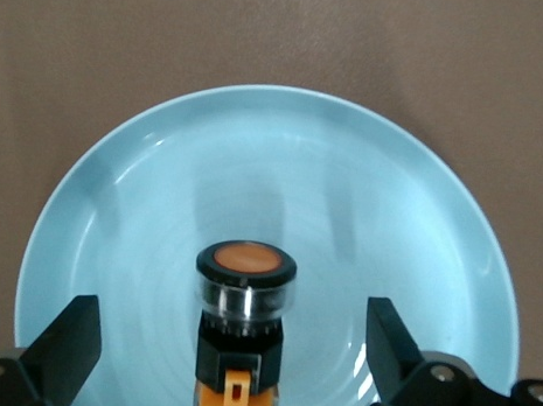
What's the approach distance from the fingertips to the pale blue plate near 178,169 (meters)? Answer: Approximately 0.019 m.
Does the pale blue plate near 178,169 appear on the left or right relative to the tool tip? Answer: Left.
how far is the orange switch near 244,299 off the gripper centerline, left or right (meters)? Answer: Right by 0.005 m.
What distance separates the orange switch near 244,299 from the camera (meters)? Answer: Approximately 0.145 m.
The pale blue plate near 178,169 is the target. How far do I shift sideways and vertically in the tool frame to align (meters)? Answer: Left by 0.023 m and up by 0.053 m.
